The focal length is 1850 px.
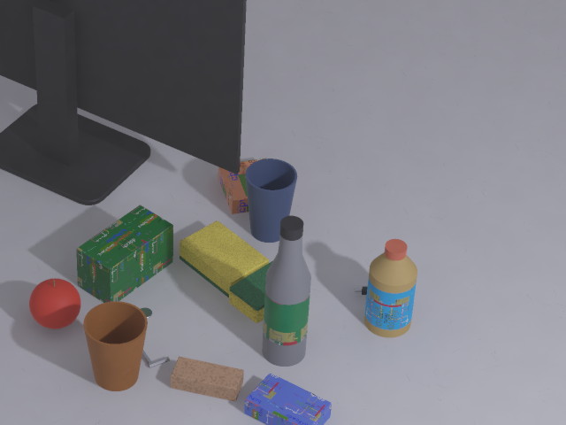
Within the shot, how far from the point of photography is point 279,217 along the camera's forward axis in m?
2.67

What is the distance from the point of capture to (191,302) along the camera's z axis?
8.540 ft

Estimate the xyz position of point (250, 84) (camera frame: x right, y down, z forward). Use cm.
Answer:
(-5.2, -20.7, 300.0)

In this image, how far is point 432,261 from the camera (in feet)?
8.83

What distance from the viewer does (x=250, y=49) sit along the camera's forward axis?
3.08 metres

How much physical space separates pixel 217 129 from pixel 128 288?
25.7 cm

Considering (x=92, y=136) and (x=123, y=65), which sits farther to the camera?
(x=92, y=136)

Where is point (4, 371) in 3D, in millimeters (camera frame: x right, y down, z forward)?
(-373, 213, 2484)

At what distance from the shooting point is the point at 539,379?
8.263ft

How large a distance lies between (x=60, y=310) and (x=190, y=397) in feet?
0.71

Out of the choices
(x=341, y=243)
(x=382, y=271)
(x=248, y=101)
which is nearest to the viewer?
(x=382, y=271)

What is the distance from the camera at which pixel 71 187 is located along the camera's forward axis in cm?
276.7

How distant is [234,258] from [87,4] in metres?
0.41

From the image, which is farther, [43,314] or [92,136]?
[92,136]

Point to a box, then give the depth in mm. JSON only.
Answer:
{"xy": [286, 404], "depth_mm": 2422}

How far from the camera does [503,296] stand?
2643 millimetres

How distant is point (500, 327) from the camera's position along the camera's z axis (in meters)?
2.59

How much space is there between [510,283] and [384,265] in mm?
249
